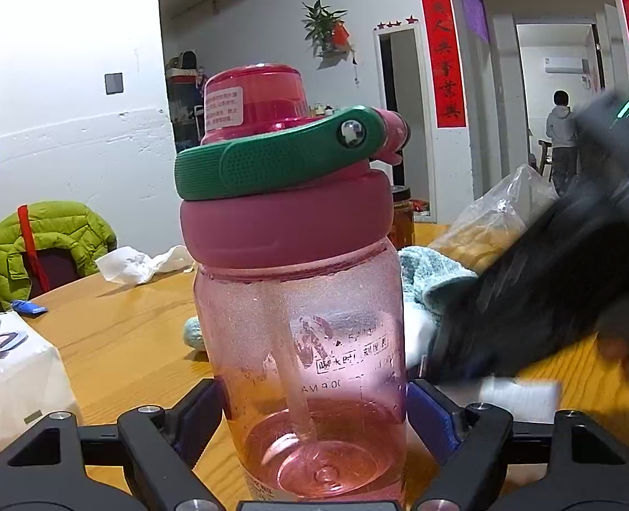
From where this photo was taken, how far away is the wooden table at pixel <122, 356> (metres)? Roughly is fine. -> Around 0.37m.
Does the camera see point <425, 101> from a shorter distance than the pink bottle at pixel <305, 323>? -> no
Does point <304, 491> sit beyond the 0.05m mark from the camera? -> yes
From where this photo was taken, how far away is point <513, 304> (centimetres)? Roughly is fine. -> Point <513, 304> sits about 14cm away.
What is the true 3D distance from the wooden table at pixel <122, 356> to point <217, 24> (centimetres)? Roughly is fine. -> About 393cm apart.
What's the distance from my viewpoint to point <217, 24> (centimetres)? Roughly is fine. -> Approximately 345cm.
